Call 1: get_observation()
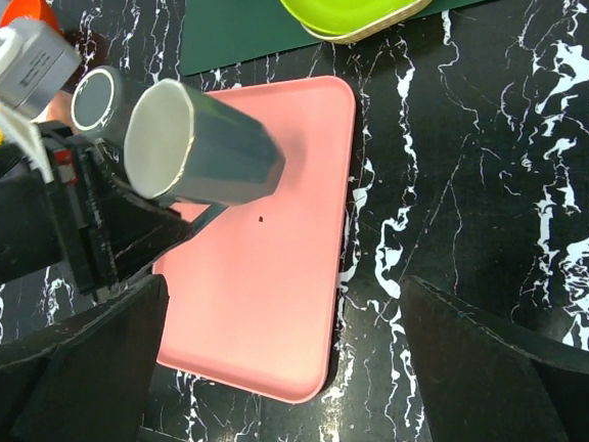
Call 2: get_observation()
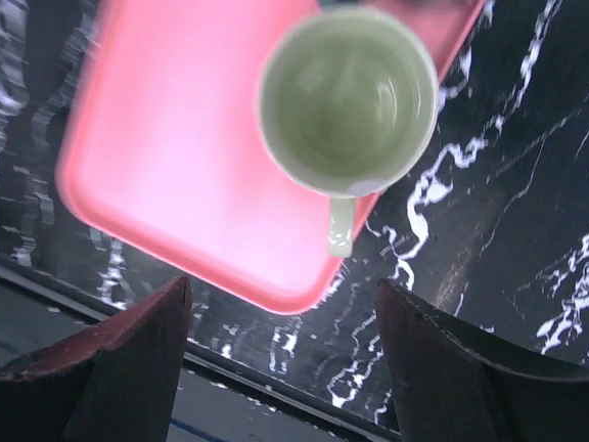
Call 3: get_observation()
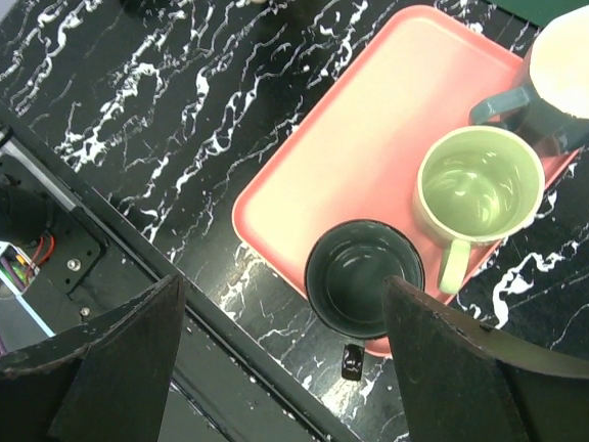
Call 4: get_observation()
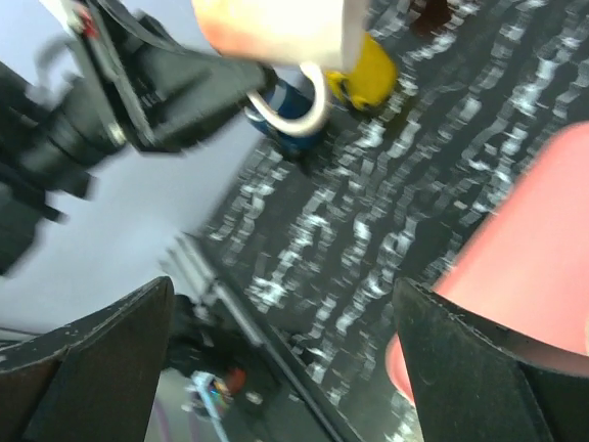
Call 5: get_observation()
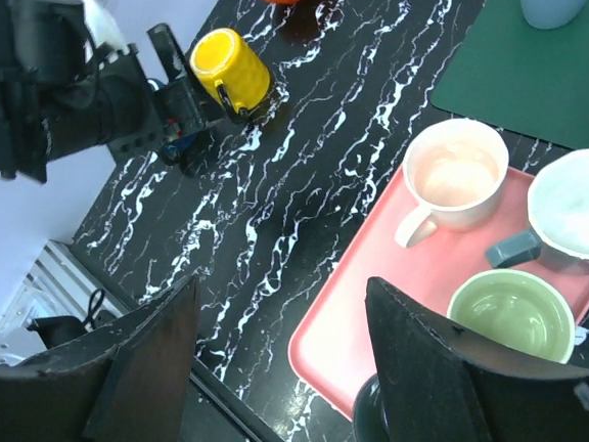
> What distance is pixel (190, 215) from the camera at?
Roughly 585 millimetres.
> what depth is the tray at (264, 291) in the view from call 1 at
Around 393 millimetres.
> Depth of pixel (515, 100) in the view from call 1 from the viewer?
Looks like 322 millimetres.
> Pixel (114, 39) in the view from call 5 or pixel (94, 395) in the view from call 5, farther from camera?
Pixel (114, 39) in the view from call 5.
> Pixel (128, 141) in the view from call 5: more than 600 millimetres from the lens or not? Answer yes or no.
no
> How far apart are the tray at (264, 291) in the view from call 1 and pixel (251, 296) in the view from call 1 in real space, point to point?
Roughly 16 millimetres.
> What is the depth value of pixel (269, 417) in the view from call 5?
448 millimetres from the camera.
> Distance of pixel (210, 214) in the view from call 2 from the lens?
Looks like 307 millimetres.
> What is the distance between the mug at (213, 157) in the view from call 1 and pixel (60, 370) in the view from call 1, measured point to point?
roughly 204 millimetres
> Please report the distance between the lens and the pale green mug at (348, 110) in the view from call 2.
I'd say 270 millimetres.
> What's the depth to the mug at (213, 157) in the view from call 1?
Roughly 268 millimetres.
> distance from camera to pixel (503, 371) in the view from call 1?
The camera is 78 millimetres from pixel (503, 371) in the view from call 1.
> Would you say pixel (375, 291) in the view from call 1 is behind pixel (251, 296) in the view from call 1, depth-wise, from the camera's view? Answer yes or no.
no
